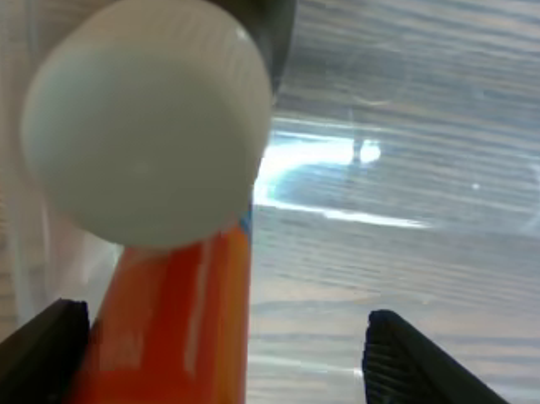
Along the gripper's own axes, the orange tube seen at (180, 321) is offset from the fingertips by 1 cm left, 1 cm up and 1 cm back.
The sideways and vertical offset from the gripper's axis to the white cap seen at (147, 117) is 1 cm left and 5 cm up.
